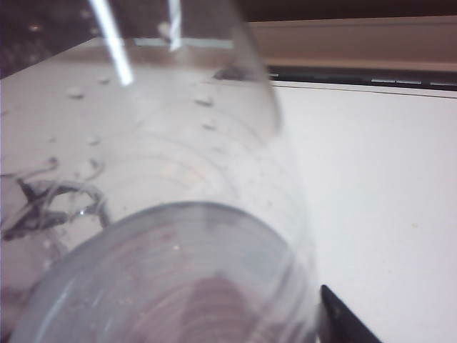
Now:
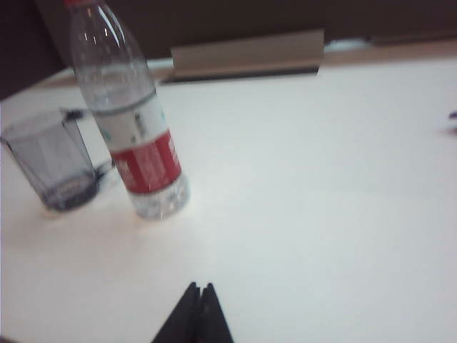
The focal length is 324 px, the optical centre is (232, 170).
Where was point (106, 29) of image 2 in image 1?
out of view
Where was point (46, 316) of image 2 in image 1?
out of view
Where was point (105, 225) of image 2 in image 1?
out of view
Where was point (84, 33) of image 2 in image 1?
out of view
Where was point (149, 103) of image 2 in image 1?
out of view
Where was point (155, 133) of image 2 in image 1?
out of view
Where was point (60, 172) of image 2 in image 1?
out of view
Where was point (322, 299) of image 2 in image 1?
out of view
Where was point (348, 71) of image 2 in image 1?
out of view
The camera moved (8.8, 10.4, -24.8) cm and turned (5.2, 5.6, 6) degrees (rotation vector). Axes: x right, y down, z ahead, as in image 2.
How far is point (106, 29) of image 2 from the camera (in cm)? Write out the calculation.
Same point in image 1: out of view, so can't triangulate
Depth by eye ≈ 26.4 cm
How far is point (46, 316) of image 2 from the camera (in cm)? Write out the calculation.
Same point in image 1: out of view, so can't triangulate
Depth by eye ≈ 27.8 cm
